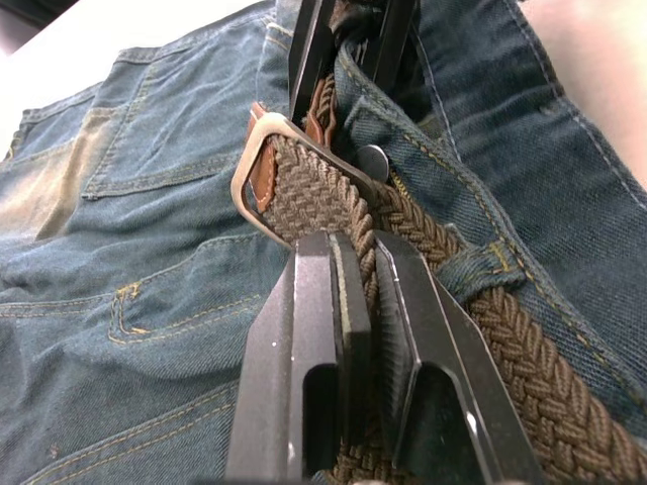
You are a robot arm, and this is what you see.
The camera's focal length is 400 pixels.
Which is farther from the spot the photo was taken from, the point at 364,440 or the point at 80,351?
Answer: The point at 80,351.
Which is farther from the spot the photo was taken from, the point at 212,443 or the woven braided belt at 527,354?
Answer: The point at 212,443.
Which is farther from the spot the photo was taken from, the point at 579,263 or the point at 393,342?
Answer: The point at 579,263.
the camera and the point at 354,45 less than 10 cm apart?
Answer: No.
